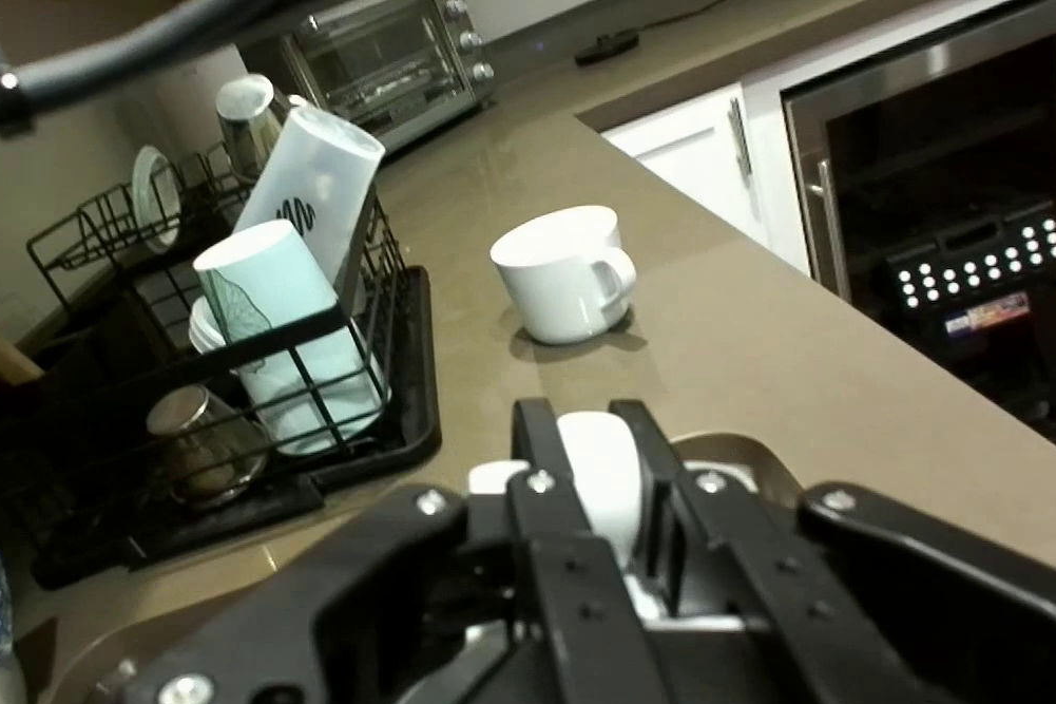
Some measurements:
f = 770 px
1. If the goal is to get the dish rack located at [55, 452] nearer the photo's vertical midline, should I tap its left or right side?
left
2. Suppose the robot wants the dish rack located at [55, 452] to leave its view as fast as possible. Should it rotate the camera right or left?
right
